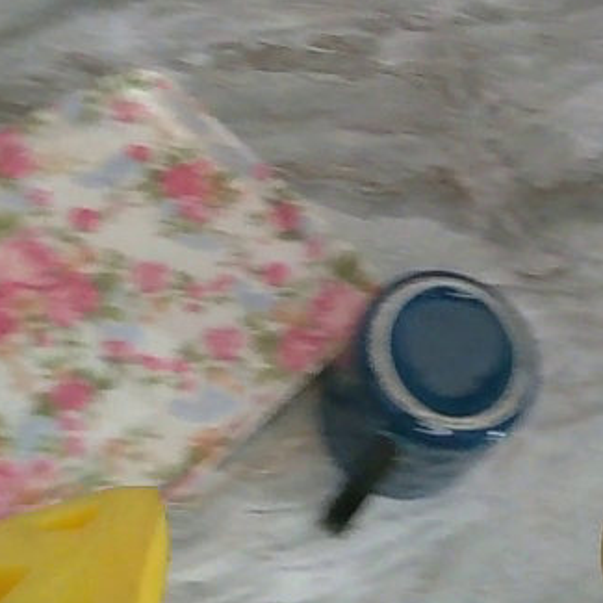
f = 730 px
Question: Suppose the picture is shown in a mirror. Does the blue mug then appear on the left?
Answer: yes

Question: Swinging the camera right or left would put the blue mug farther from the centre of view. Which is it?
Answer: left

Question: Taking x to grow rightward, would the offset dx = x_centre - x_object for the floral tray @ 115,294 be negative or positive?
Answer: positive

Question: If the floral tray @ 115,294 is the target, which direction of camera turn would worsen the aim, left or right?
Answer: right

